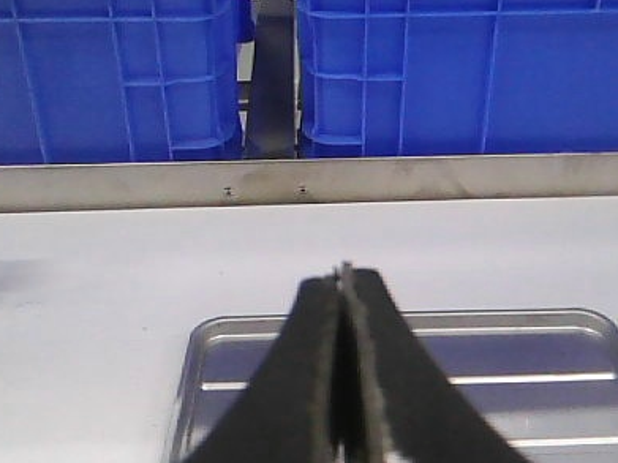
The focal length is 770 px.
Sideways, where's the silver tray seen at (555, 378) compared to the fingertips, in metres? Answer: 0.115 metres to the right.
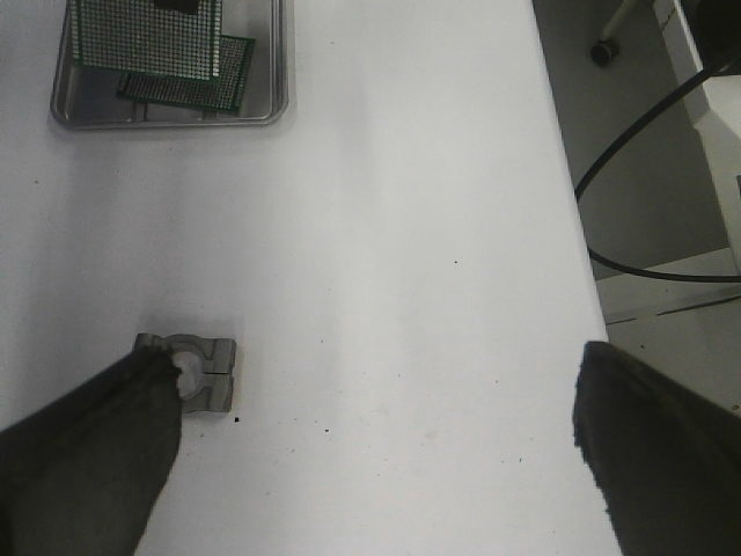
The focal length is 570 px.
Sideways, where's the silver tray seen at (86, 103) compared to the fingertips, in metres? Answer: 0.183 metres to the left.
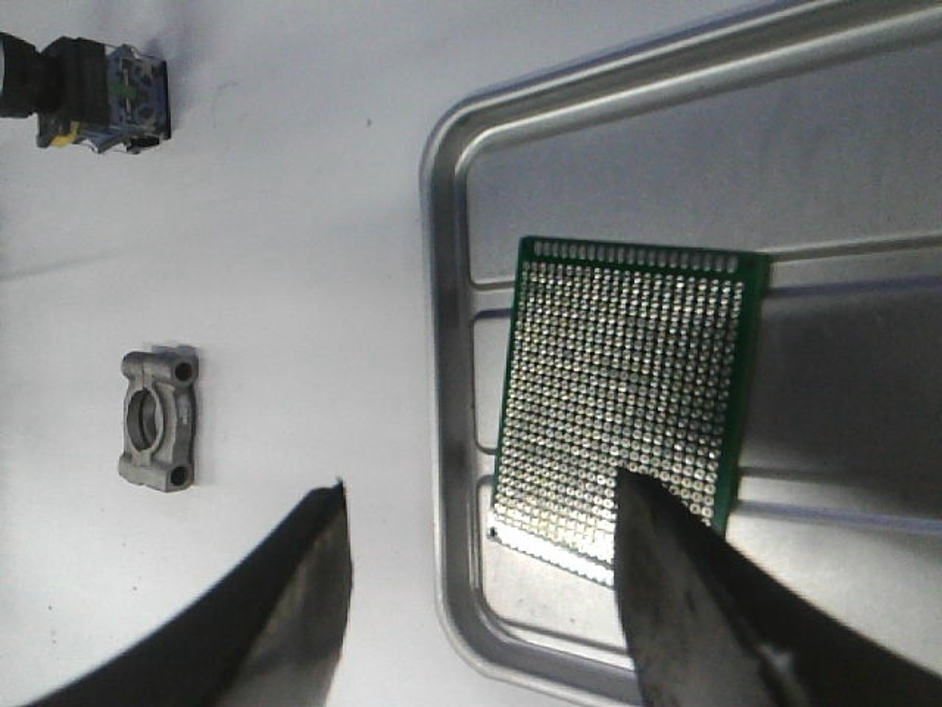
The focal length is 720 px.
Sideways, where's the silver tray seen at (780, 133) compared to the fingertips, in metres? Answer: 0.063 metres to the right.
